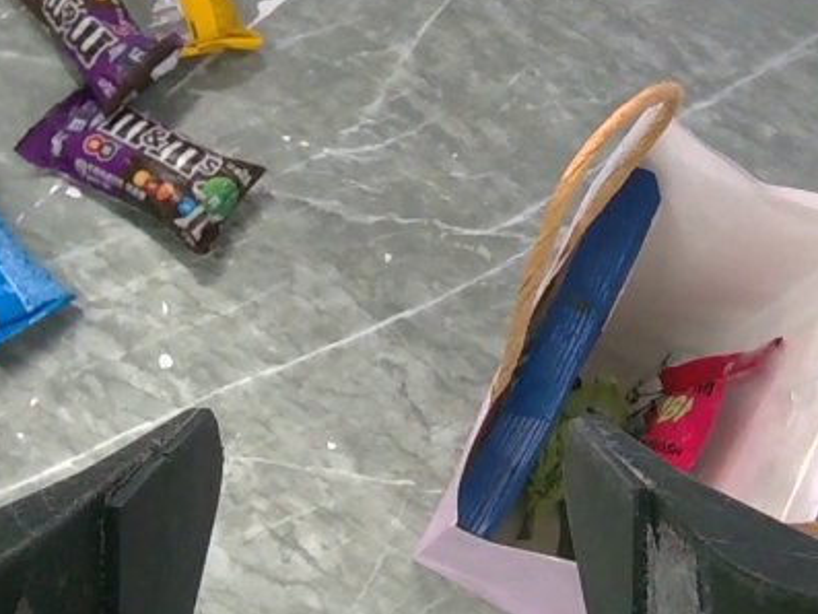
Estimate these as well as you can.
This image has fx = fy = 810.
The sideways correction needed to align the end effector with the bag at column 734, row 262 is 11.8 cm right.
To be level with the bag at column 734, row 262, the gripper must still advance 12.8 cm.
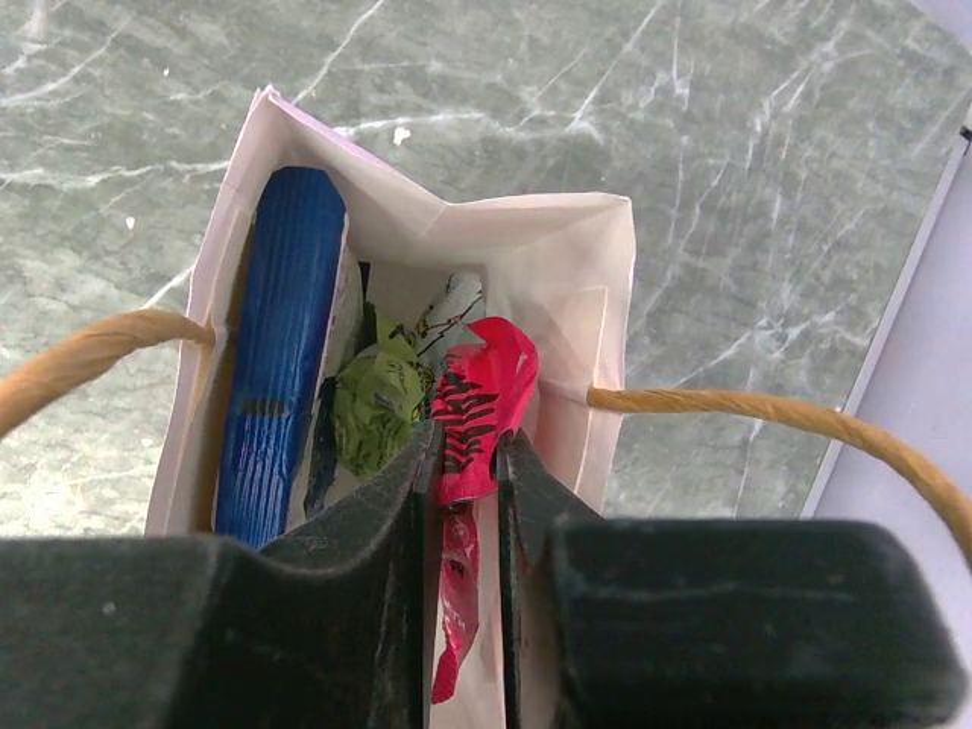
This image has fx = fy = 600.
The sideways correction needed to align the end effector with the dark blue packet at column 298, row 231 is 4.5 cm left.
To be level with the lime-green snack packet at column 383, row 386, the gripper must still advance 6.6 cm.
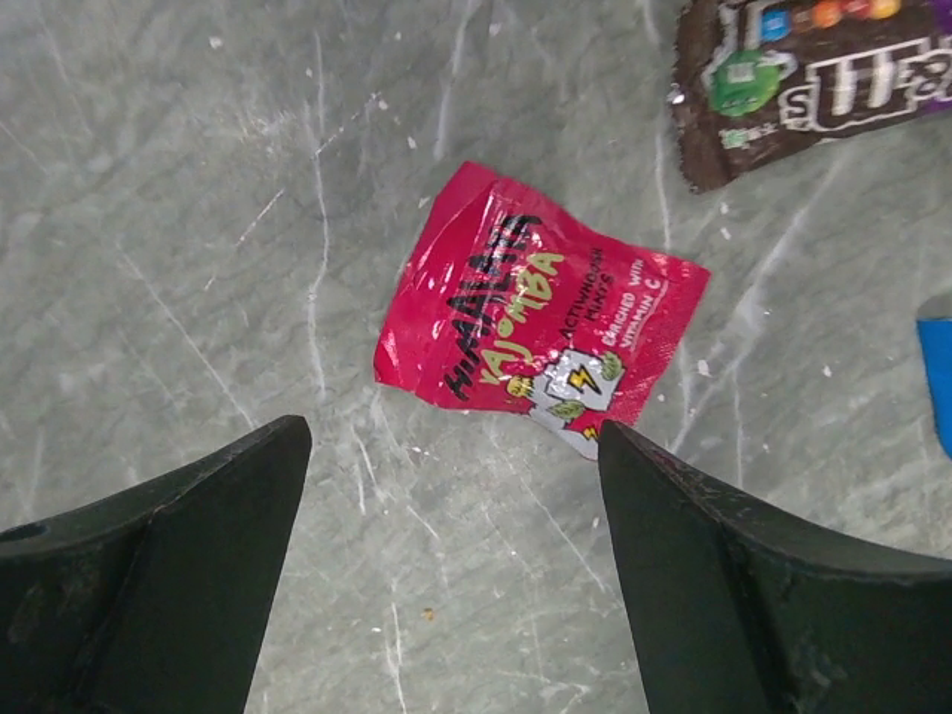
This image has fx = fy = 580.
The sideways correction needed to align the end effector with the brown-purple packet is 9.0 cm right.
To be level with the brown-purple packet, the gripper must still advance 9.9 cm.
